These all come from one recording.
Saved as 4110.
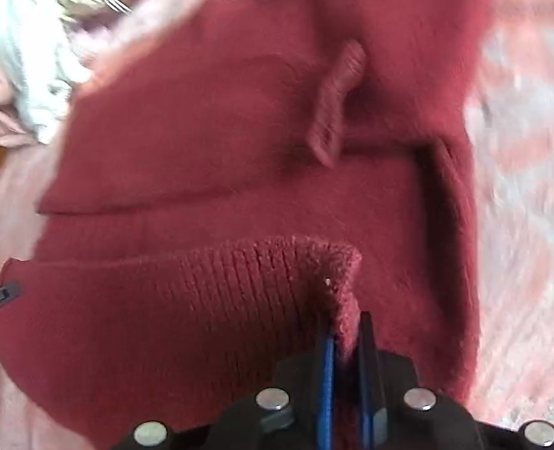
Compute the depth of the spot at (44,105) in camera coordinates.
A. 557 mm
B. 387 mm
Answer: A.
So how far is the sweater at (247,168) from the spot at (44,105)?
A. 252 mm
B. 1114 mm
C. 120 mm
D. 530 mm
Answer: D.
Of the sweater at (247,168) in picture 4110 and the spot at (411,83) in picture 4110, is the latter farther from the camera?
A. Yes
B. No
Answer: B.
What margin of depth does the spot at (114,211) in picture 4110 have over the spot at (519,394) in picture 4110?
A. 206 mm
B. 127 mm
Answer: A.
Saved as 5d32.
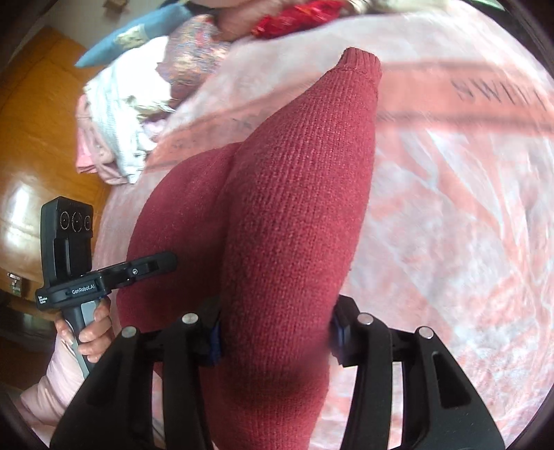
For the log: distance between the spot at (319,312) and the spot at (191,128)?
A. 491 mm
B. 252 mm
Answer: A.
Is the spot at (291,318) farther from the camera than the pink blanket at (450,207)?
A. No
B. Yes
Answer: A.
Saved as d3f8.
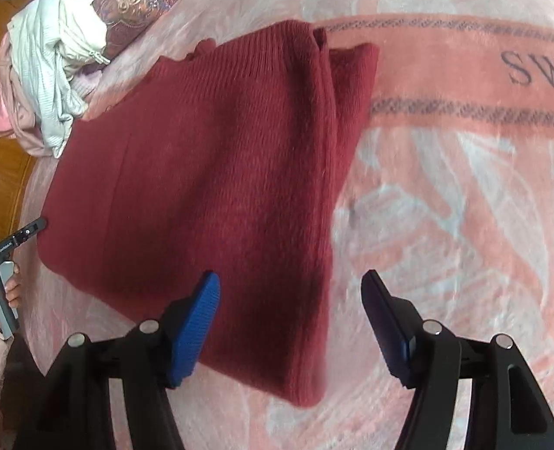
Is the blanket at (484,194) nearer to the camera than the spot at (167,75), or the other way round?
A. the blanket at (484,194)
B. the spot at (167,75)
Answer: A.
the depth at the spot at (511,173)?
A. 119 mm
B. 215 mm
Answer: A.
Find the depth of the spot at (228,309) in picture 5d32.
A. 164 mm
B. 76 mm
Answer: B.
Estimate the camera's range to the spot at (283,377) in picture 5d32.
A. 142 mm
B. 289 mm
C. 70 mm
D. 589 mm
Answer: C.
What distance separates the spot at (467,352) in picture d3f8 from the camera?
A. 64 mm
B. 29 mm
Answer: A.
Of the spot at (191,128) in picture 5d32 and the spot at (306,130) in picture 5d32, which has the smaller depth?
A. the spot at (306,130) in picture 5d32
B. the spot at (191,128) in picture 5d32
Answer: A.
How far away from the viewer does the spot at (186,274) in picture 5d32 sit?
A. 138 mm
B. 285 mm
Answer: A.
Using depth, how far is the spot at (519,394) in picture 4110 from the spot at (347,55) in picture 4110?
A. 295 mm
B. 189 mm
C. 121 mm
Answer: B.
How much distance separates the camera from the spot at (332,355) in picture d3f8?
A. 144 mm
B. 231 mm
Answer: A.
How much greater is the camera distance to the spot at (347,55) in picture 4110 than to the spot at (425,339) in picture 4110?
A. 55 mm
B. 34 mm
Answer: A.
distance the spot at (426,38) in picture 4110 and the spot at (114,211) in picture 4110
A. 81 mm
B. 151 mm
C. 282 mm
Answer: C.
